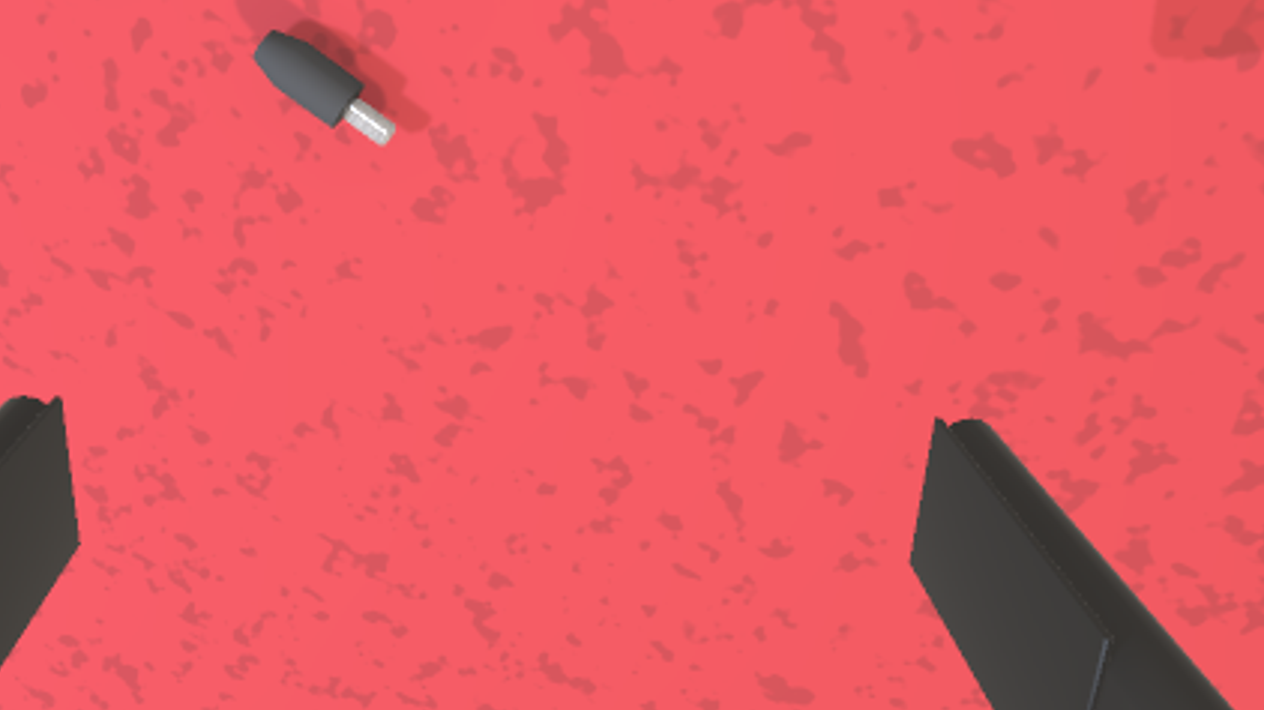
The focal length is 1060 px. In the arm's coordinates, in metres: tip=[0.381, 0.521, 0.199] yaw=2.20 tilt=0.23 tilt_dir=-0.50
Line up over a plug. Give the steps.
Plug: pixel (318, 85)
Where the gripper would land: (624, 131)
Gap right in the picture ≈ -0.063 m
Gap up in the picture ≈ 0.007 m
Picture right, in the arm's axes = (cos(yaw), sin(yaw)) = (cos(2.20), sin(2.20)) = (-0.589, 0.808)
Picture up, in the arm's axes = (-sin(yaw), cos(yaw)) = (-0.808, -0.589)
Move = gap right * picture right + gap up * picture up = -0.063 * (-0.589, 0.808) + 0.007 * (-0.808, -0.589) = (0.031, -0.055) m
Goal = tip + move = (0.381, 0.521) + (0.031, -0.055) = (0.412, 0.466) m
Distance to move = sqrt(0.031^2 + (-0.055)^2) = 0.063 m
Lined up before moving (within 0.02 m)? 0.063 >= 0.02, so no
